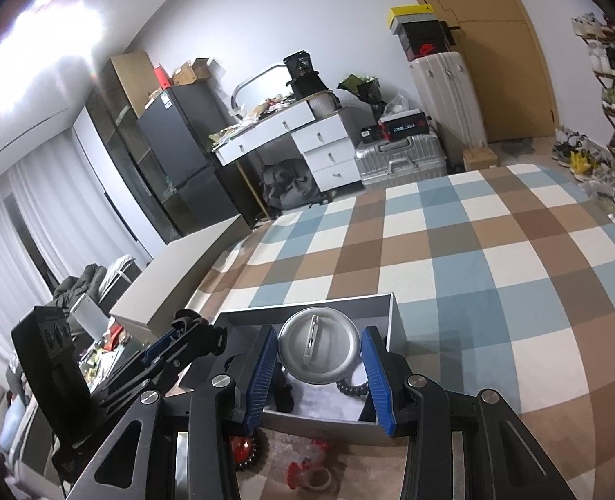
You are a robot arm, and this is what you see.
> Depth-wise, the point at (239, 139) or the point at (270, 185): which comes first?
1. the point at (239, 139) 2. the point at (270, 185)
1
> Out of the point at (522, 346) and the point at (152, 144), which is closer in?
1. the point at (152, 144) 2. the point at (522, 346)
2
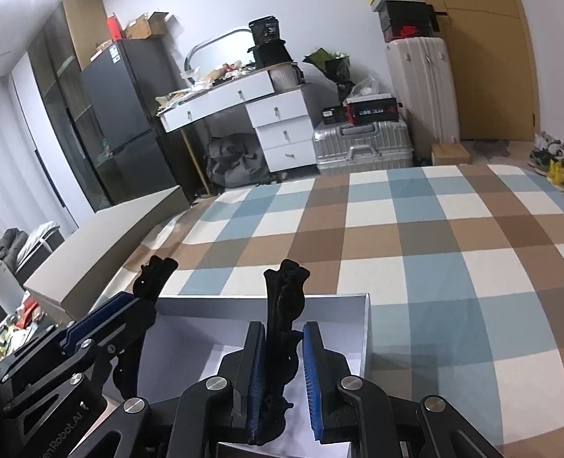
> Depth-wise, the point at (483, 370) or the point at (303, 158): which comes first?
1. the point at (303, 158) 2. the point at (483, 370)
2
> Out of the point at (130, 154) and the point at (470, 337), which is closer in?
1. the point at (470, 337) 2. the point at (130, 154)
1
